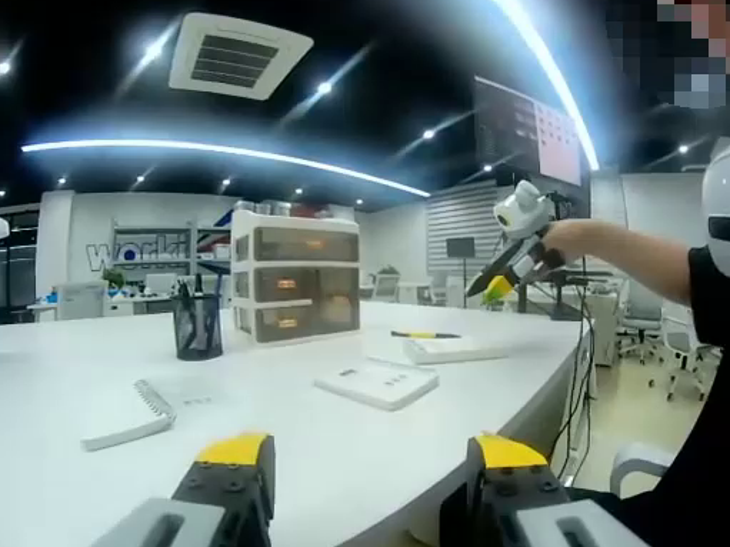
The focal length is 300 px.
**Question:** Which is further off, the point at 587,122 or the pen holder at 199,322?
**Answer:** It would be the point at 587,122.

